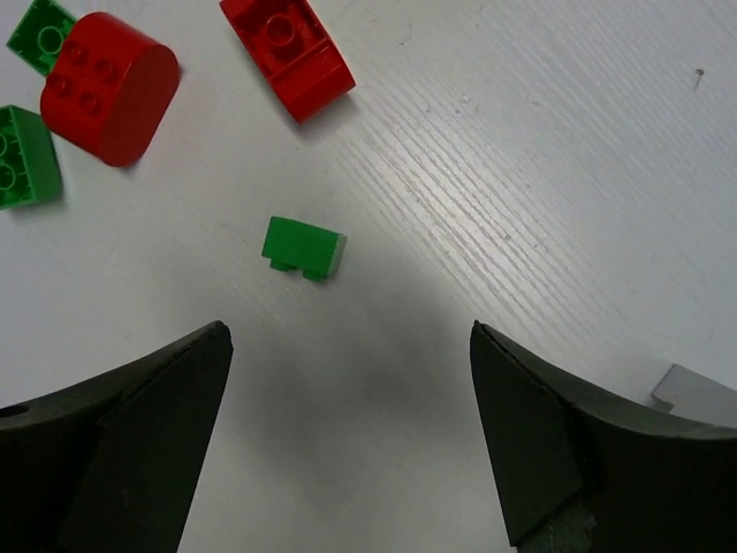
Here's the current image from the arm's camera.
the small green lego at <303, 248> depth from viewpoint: 20.2 cm
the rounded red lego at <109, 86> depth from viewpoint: 19.7 cm
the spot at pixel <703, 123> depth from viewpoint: 21.2 cm
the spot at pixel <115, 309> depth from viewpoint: 24.6 cm
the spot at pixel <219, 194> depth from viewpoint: 23.5 cm
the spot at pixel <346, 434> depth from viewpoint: 24.0 cm
